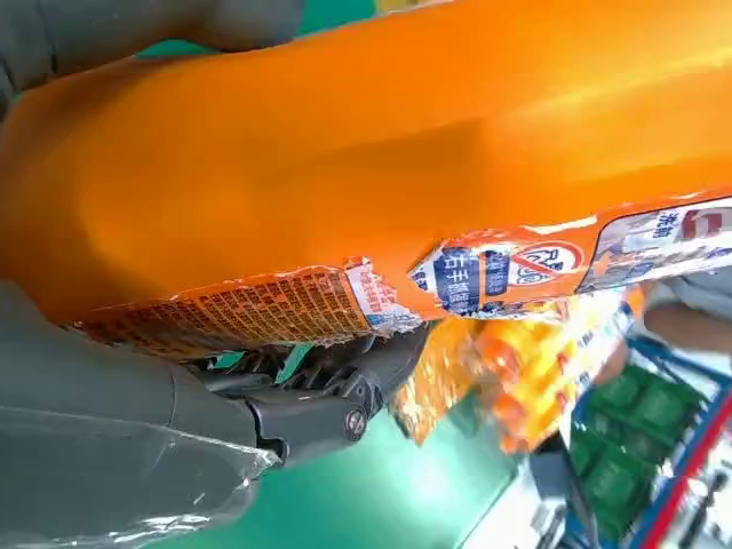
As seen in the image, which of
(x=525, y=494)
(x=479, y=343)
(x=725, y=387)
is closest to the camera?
(x=479, y=343)

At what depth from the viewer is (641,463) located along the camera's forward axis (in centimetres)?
261.6

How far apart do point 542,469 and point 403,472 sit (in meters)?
0.456

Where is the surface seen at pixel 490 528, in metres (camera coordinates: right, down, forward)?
(0.201, 0.417, 0.821)

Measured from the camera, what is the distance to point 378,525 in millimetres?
537

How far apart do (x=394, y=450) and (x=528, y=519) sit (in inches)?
24.65

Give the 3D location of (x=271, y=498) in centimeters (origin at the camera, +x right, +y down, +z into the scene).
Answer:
(-7.6, 17.9, 38.9)

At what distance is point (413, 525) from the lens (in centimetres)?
60.3

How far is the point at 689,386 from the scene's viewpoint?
291.3 cm

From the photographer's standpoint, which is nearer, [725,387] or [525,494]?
[525,494]

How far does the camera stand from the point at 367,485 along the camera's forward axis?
49.3 centimetres

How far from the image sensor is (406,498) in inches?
22.23

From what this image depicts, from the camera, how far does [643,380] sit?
9.838ft

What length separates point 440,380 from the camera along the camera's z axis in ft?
1.660

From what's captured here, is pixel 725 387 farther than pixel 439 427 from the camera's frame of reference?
Yes

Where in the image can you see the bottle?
(434,149)

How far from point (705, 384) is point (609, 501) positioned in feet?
3.508

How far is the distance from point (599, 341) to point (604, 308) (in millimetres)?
50
